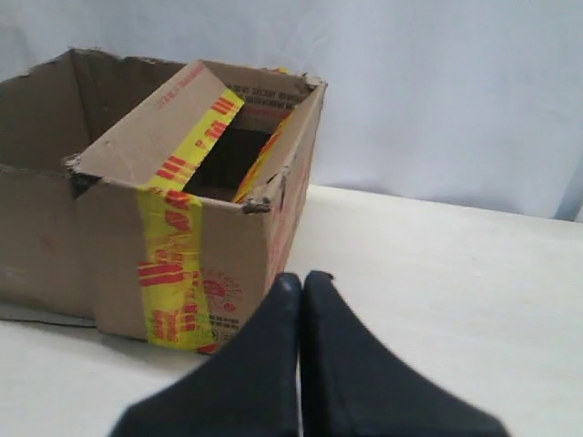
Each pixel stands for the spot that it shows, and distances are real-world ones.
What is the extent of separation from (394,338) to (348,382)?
1.538ft

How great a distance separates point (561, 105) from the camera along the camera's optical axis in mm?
623

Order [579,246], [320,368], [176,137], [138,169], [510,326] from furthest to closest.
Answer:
[579,246]
[510,326]
[176,137]
[138,169]
[320,368]

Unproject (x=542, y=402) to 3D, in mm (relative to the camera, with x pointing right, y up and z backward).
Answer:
(249, -200, -448)

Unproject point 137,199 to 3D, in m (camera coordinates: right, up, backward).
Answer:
(-0.125, 0.001, -0.369)

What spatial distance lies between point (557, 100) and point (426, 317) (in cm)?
35.4

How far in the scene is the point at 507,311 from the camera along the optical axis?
21.42 inches

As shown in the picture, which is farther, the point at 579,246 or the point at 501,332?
the point at 579,246

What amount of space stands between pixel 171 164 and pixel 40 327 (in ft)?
0.770

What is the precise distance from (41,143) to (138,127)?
0.887 ft

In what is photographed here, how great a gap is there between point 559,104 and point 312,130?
1.154 feet

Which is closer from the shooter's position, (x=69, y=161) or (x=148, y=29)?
(x=69, y=161)

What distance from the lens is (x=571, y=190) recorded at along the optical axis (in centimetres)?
68.8

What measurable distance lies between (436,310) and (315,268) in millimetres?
157

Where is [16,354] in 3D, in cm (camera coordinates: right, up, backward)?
(-28.2, -15.8, -46.6)

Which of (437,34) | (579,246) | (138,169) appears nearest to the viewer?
(138,169)

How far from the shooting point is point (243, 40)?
65.7cm

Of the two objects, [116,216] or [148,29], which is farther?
[148,29]

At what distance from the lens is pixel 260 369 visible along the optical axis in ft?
0.227

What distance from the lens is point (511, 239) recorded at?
0.658 m

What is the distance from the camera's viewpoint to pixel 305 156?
0.536 m

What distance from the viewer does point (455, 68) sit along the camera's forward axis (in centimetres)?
62.2

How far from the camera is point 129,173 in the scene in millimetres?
414
